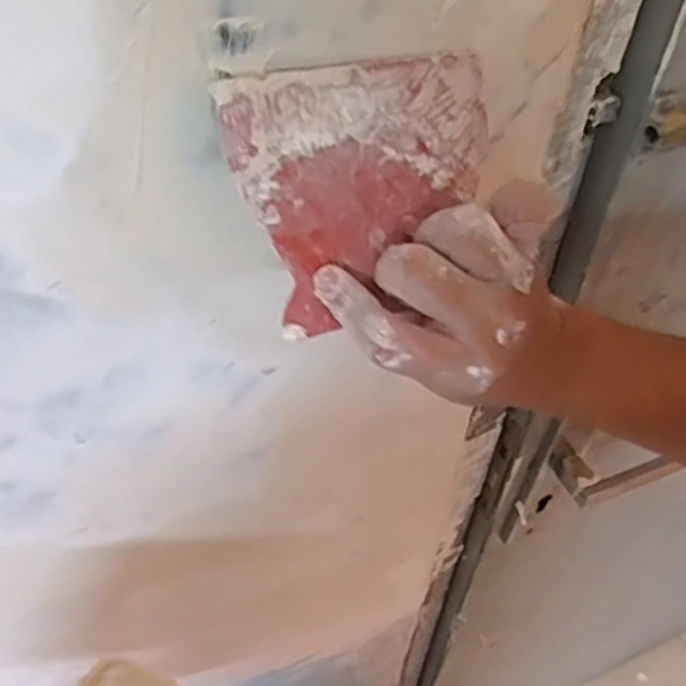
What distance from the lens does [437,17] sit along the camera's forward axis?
309mm

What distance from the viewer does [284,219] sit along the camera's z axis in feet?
0.998

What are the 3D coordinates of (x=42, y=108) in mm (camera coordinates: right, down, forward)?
(-112, -87, 273)

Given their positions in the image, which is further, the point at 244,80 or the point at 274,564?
the point at 274,564

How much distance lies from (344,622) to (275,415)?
39.4cm

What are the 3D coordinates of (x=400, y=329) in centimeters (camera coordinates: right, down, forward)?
(2.3, -0.5, 29.3)

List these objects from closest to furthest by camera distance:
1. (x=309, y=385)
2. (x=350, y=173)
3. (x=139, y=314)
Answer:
(x=350, y=173) → (x=139, y=314) → (x=309, y=385)

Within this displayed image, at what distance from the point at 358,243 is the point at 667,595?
1.583 m

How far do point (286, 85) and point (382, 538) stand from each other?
1.561 ft

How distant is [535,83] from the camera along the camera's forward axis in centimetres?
35.7

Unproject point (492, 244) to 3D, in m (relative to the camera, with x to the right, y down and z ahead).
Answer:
(0.060, -0.039, 0.293)

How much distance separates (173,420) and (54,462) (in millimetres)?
70

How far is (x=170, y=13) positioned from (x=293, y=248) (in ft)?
0.327

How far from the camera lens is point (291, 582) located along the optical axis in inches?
25.95

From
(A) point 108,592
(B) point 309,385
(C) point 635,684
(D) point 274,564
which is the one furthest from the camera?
(C) point 635,684

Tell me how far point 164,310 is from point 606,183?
0.856 ft

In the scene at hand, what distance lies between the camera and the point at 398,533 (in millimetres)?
677

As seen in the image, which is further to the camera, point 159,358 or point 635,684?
point 635,684

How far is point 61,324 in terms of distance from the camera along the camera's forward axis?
34.8cm

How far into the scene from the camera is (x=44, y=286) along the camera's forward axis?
0.330m

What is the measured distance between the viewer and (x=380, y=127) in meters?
0.316

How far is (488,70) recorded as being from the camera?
337 mm

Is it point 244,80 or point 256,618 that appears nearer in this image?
point 244,80
